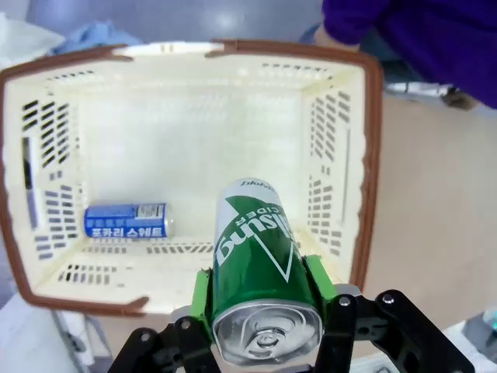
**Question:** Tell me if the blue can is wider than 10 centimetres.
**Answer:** nope

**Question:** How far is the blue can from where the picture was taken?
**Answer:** 37 centimetres

